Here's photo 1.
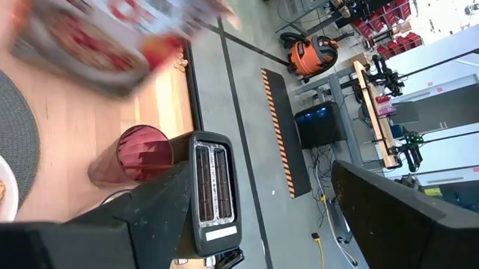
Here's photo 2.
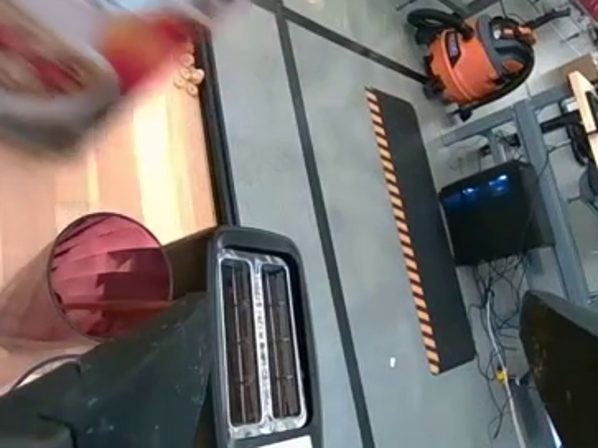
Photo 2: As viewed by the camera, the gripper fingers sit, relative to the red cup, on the right.
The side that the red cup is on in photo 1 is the left.
